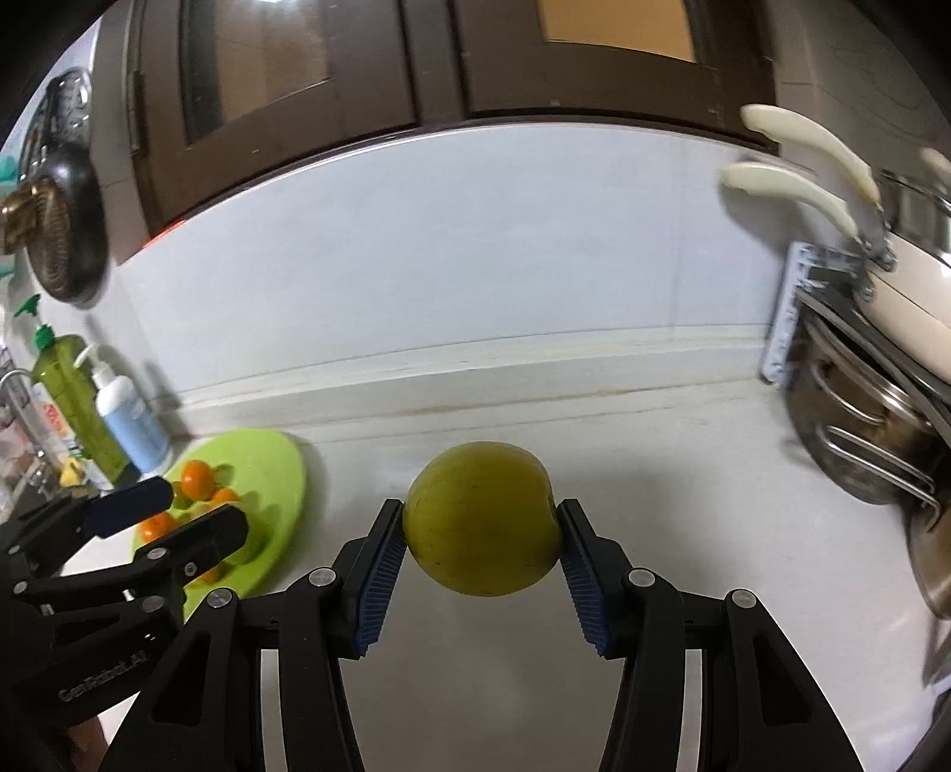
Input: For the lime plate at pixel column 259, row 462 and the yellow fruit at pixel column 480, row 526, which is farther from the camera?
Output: The lime plate is deeper.
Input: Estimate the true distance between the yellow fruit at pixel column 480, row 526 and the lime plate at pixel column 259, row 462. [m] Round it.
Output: That's roughly 0.31 metres.
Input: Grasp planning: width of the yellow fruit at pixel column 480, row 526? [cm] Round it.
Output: Roughly 5 centimetres.
